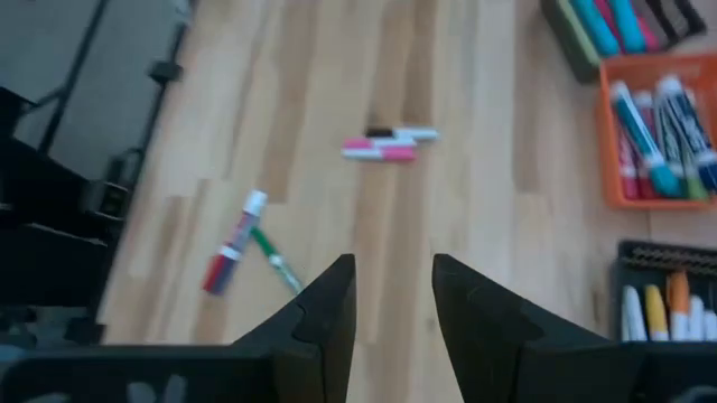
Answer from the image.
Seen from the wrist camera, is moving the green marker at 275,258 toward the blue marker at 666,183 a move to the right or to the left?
right
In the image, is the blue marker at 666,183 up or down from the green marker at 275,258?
up
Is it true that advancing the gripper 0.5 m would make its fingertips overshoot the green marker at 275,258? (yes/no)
Yes.
